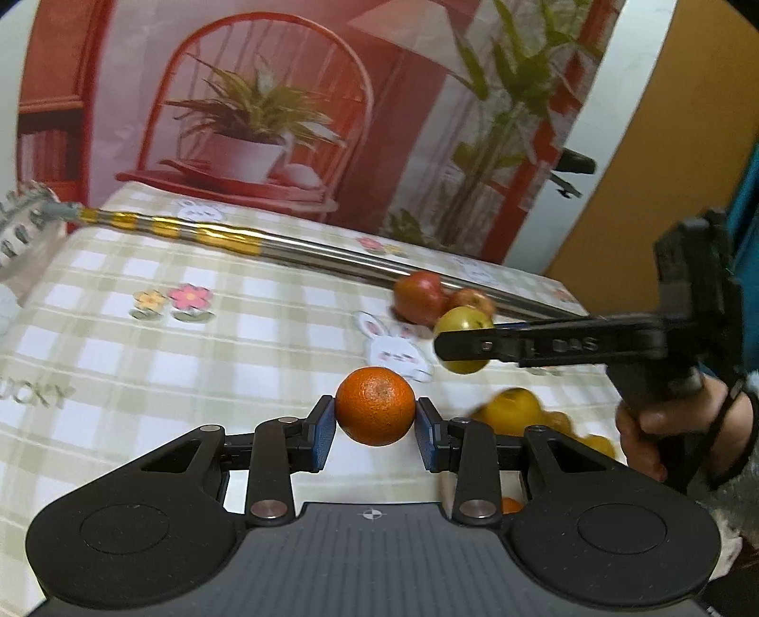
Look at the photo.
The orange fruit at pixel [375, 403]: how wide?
31 mm.
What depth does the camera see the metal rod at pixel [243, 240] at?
371 mm.
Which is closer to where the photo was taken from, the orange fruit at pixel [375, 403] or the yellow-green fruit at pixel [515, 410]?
The orange fruit.
